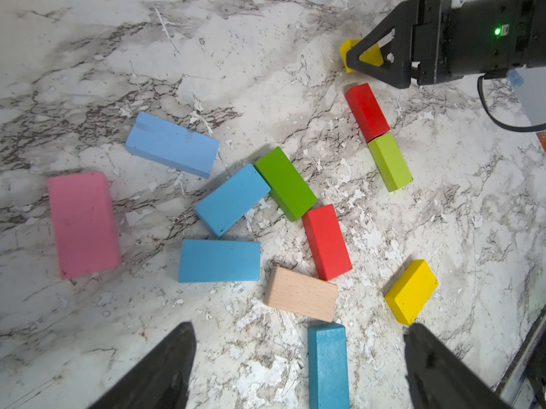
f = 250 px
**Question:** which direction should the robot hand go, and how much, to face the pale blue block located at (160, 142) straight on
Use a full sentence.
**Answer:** The gripper is lined up with the pale blue block located at (160, 142) once it moves 10.3 centimeters to the left and 3.5 centimeters up.

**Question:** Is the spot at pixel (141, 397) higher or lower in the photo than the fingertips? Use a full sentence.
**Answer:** In the photo, the spot at pixel (141, 397) appears lower than the fingertips.

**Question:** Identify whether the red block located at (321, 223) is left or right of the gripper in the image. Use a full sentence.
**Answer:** Relative to my fingers, the red block located at (321, 223) is on my right.

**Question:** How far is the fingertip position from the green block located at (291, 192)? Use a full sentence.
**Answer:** Measured from the fingertips, the green block located at (291, 192) is 13.6 centimeters away.

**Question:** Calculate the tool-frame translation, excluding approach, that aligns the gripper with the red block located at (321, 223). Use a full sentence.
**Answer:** Move the gripper 2.1 centimeters to the right and 3.9 centimeters down.

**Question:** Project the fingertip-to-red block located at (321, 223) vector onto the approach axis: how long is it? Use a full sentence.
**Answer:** The red block located at (321, 223) lies ahead of the gripper tips, along the gripper axis, by 12.8 centimeters.

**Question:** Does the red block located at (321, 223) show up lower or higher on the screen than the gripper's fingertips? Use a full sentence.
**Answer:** In the camera image, the red block located at (321, 223) appears higher than the gripper's fingertips.

